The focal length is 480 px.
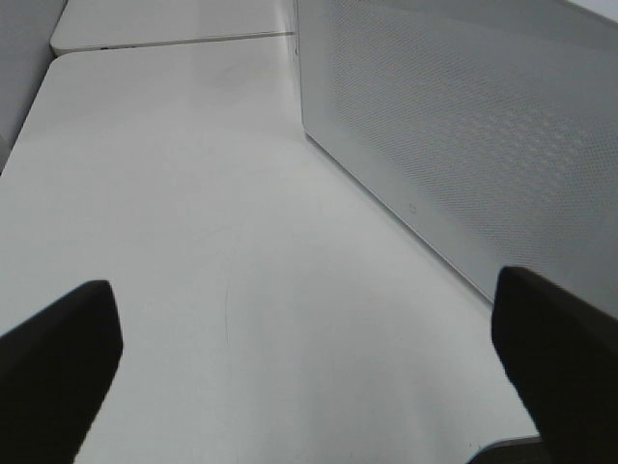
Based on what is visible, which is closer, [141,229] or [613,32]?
[613,32]

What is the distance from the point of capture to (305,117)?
1.703ft

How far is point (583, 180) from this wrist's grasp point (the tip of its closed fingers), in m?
0.213

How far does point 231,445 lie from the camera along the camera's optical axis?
13.08 inches

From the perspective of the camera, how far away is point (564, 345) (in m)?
0.092

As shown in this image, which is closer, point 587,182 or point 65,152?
point 587,182

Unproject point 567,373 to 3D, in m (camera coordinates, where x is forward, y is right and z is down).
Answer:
(0.092, 0.050, 0.031)

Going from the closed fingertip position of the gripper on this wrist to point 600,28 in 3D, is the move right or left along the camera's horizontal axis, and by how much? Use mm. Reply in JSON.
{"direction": "right", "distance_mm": 134}

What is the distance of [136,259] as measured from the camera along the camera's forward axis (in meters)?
0.439

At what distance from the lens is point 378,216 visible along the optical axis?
0.460 m

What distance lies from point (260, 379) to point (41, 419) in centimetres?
28.5

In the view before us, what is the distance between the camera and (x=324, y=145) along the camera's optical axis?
0.512 m

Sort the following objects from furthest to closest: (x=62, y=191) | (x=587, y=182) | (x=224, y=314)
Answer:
(x=62, y=191) > (x=224, y=314) > (x=587, y=182)

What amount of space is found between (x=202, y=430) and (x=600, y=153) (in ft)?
1.001

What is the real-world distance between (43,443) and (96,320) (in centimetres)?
2.7

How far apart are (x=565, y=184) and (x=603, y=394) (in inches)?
8.71

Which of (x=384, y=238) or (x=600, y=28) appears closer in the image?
(x=600, y=28)

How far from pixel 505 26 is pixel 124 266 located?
0.357 metres

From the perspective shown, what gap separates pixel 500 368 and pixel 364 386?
0.103 m

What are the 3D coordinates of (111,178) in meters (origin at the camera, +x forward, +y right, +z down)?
(0.511, -0.208, -0.035)

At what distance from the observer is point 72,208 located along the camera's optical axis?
0.485 metres

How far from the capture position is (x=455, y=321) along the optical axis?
1.263ft

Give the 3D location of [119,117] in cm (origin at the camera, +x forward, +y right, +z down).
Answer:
(57.8, -22.7, -11.3)

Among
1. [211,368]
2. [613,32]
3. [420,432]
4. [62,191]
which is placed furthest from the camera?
[62,191]

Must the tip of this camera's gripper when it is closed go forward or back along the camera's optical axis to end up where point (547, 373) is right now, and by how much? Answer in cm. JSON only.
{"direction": "back", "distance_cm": 2.2}

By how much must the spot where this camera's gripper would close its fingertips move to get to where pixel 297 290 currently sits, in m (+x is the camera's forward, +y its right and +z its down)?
(0.289, -0.008, 0.037)

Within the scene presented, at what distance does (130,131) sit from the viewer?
560mm
